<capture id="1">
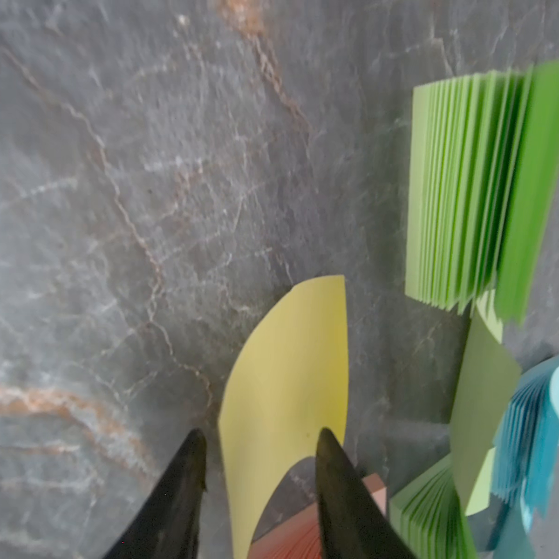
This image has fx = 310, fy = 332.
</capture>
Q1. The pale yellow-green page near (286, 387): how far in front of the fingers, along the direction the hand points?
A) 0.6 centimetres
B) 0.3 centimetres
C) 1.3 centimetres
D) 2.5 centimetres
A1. D

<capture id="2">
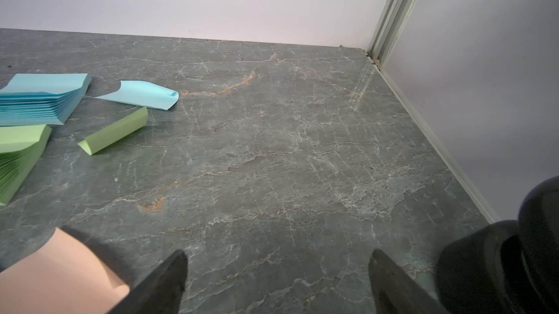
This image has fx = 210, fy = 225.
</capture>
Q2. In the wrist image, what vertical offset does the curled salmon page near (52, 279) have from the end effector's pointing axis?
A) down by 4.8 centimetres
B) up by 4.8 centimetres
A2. A

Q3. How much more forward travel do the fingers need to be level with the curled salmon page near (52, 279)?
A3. 2.2 centimetres.

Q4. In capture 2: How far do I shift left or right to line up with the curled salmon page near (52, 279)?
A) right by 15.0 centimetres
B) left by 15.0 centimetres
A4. B

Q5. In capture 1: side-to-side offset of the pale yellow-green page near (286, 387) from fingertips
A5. Right by 1.0 centimetres.

